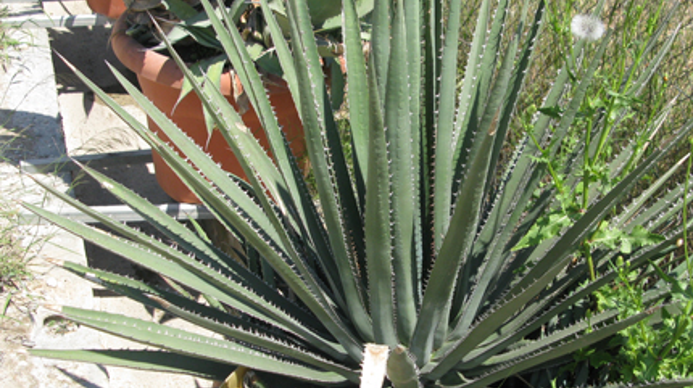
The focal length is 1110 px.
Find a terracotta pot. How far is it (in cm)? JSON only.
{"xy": [192, 115], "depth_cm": 208.3}
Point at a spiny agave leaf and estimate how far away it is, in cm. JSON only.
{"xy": [406, 150], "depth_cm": 127.8}
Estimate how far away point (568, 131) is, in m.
1.449
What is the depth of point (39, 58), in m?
2.496
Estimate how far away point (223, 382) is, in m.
1.477
